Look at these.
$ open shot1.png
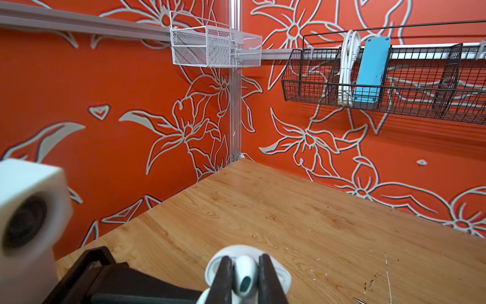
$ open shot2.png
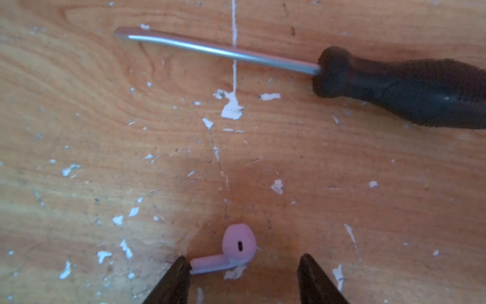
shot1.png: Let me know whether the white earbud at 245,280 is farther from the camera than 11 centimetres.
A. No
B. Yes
A.
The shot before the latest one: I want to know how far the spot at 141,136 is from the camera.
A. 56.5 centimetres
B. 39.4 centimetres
A.
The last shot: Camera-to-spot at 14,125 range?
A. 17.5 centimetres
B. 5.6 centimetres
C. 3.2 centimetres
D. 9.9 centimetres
D.
